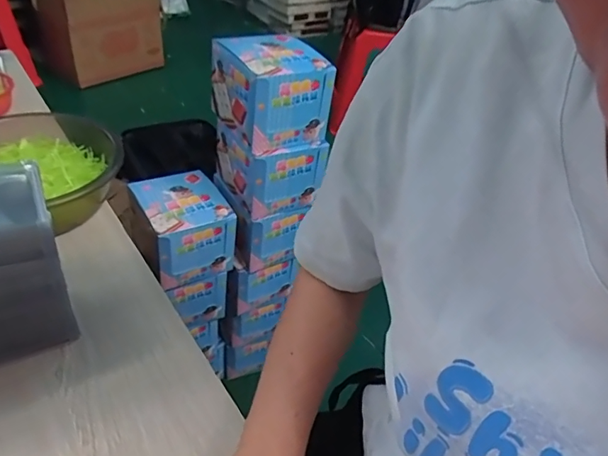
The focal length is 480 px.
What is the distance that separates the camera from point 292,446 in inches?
14.89

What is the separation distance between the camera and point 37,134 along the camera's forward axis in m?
0.69

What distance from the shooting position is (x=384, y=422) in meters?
0.43

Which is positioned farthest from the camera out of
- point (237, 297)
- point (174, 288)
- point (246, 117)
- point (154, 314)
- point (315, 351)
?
point (237, 297)

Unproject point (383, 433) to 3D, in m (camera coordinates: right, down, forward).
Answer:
(0.070, 0.182, 0.426)

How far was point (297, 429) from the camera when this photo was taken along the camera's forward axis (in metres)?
0.39

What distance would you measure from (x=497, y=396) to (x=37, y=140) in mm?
690

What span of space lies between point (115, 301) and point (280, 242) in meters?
0.45

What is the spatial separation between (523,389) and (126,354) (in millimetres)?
392

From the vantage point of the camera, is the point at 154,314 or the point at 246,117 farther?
the point at 246,117

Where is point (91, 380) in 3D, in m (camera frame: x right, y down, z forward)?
(-0.204, 0.147, 0.464)

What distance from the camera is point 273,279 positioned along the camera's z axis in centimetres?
103.3

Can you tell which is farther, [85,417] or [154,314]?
[154,314]

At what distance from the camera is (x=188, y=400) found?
0.46 metres

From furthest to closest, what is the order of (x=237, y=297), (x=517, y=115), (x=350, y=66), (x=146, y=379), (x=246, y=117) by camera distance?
(x=350, y=66)
(x=237, y=297)
(x=246, y=117)
(x=146, y=379)
(x=517, y=115)

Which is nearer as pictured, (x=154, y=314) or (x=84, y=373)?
(x=84, y=373)

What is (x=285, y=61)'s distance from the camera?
792mm

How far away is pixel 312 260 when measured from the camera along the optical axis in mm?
419

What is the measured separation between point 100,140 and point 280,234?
0.37 meters

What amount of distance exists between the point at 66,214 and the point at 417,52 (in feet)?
1.56

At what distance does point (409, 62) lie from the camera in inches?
10.43

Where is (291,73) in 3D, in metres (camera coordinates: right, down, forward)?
(-0.020, -0.245, 0.769)

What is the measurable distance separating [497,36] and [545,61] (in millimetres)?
26
